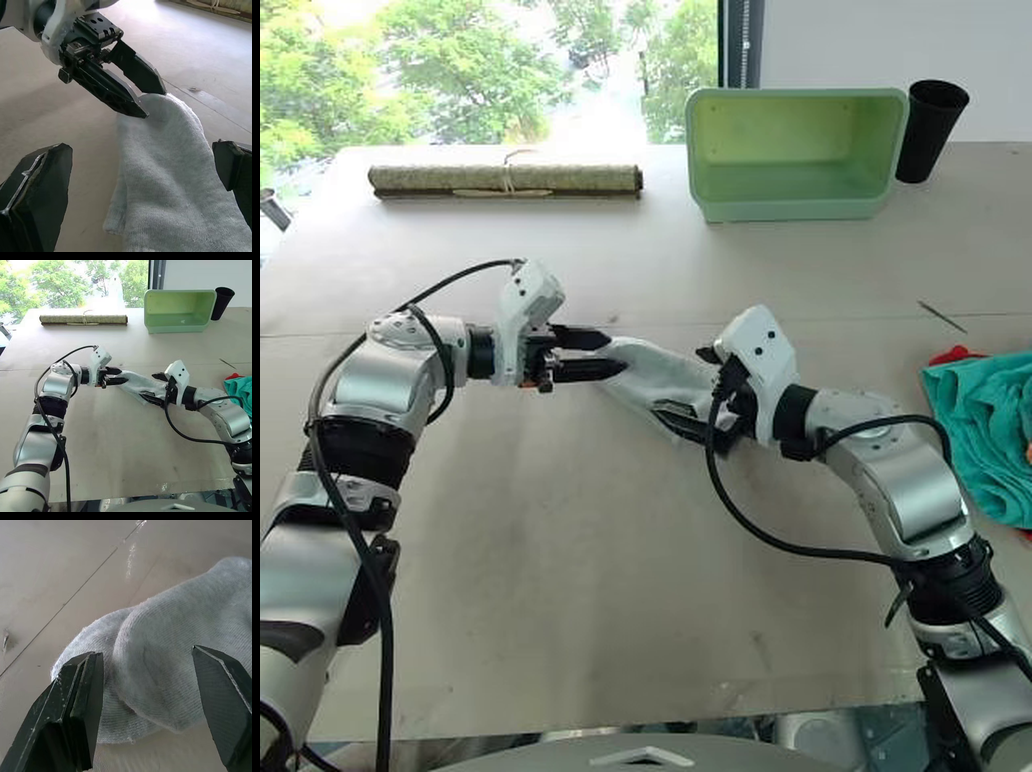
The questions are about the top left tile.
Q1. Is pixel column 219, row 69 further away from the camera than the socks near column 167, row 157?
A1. yes

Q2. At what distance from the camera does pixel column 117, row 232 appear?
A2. 14.3 cm

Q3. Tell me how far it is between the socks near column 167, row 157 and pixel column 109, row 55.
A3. 12.0 cm

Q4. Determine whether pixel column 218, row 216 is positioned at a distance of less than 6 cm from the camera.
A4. no

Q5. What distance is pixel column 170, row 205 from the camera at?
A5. 13.5 cm

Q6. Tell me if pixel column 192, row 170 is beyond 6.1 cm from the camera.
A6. yes

